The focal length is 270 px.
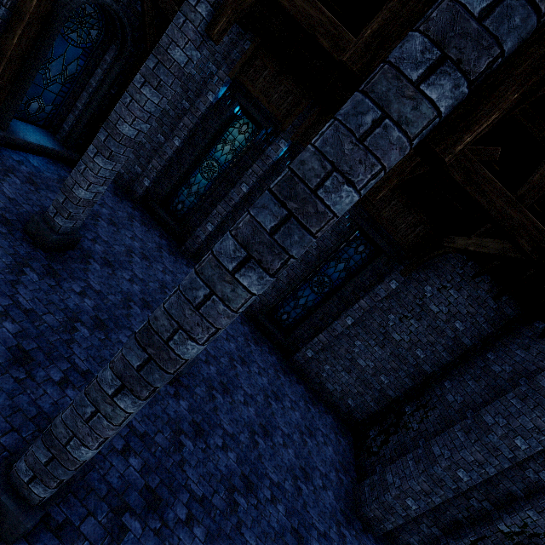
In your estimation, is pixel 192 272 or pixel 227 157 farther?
pixel 227 157

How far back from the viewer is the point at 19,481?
2.86 meters

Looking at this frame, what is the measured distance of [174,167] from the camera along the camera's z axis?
34.1 feet

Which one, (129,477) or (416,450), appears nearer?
(129,477)

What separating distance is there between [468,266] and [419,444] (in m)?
5.60

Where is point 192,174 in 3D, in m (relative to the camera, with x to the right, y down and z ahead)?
(-3.08, -3.80, 10.53)

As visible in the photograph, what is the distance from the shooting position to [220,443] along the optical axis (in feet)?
19.1

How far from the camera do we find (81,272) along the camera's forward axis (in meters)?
6.32

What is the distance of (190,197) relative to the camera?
10.7m

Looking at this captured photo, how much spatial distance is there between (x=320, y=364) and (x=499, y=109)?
970 cm

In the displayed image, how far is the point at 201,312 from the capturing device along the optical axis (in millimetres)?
2102

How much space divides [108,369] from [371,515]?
837 centimetres

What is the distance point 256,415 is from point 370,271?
5.90 m

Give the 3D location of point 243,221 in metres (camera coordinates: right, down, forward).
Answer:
(-0.21, -0.36, 1.94)

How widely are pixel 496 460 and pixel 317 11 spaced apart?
9809 millimetres

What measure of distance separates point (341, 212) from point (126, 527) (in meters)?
5.00

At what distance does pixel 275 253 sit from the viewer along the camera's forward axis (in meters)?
1.92

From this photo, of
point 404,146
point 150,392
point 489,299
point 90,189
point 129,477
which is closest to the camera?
point 404,146

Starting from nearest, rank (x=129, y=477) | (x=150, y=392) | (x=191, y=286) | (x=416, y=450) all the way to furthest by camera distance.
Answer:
(x=191, y=286) < (x=150, y=392) < (x=129, y=477) < (x=416, y=450)

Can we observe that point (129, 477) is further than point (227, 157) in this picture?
No

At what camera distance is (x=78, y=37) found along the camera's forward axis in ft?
23.4

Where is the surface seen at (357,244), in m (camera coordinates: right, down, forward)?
(3.02, -0.99, 9.71)

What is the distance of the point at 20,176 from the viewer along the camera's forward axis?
23.3 feet
